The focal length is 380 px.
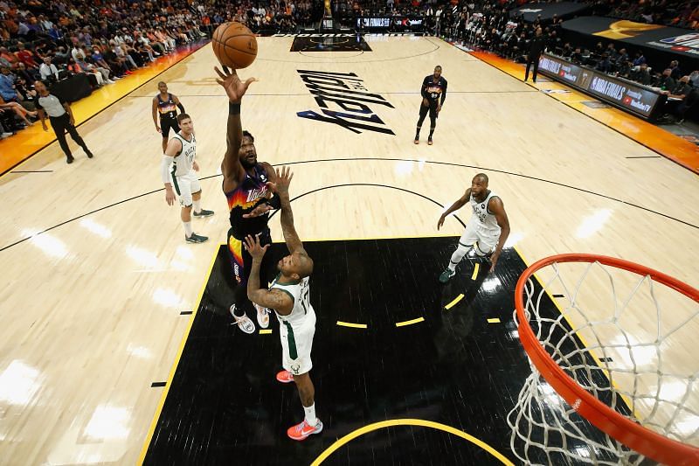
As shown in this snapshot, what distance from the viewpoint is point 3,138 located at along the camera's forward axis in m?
8.46

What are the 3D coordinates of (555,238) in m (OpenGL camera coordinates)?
(3.02, -0.08, -5.55)

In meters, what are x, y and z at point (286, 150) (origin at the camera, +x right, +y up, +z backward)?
(-1.36, 1.76, -8.12)

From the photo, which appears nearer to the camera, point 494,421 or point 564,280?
point 494,421

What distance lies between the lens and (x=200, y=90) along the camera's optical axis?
39.9ft

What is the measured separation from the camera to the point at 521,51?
16812mm

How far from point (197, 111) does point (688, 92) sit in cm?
1282

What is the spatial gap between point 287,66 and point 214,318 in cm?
1344

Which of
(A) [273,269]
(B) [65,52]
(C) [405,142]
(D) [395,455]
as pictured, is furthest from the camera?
(B) [65,52]

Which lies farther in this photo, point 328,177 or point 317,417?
point 328,177

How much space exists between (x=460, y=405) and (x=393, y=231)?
2.79 metres

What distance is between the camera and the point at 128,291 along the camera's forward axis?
454 centimetres

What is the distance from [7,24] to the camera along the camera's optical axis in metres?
12.4

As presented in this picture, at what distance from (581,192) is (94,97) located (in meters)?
13.2

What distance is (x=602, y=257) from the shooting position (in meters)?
2.91

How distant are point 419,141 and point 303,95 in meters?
4.85

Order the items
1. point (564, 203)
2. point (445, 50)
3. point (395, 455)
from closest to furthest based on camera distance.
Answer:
point (395, 455)
point (564, 203)
point (445, 50)

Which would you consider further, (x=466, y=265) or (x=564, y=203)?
(x=564, y=203)

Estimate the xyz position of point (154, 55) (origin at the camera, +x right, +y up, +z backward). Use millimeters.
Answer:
(-8698, 7900, -16828)

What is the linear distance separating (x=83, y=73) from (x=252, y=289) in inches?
491

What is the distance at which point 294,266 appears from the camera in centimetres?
248

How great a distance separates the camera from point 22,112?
8.95 meters

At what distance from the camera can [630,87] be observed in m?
10.4
